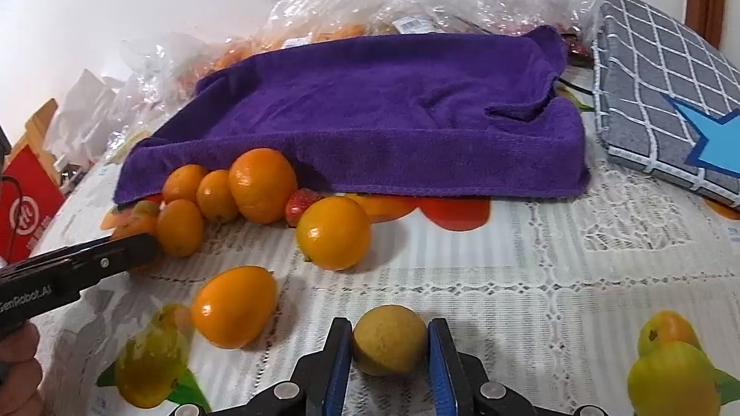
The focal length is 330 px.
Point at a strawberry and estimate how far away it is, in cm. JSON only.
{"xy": [300, 199], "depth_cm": 16.5}
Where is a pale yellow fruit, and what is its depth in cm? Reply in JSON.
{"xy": [390, 335], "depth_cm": 10.5}
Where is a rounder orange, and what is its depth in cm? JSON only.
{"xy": [262, 179], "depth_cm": 16.2}
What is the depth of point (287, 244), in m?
0.174
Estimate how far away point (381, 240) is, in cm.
16.6
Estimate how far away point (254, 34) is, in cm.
43.3
